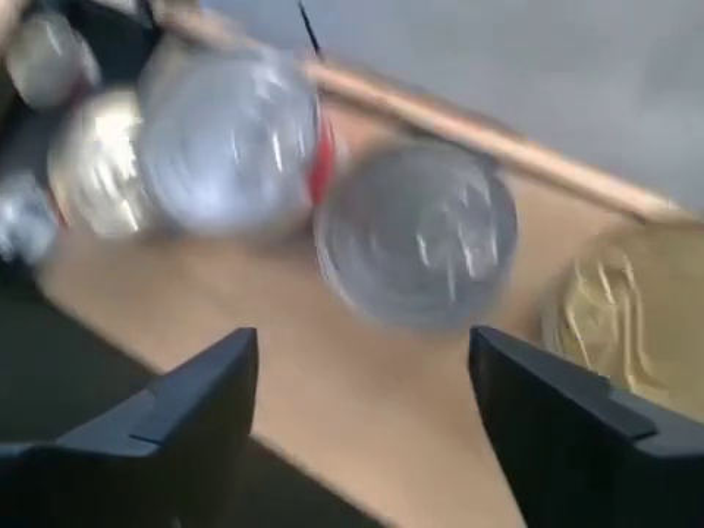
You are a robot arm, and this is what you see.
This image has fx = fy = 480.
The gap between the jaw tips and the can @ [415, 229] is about 106 millimetres.
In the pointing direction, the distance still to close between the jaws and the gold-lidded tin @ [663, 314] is 62 millimetres.
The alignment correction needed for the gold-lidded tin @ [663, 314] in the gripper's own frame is 116 millimetres right and 24 millimetres down.
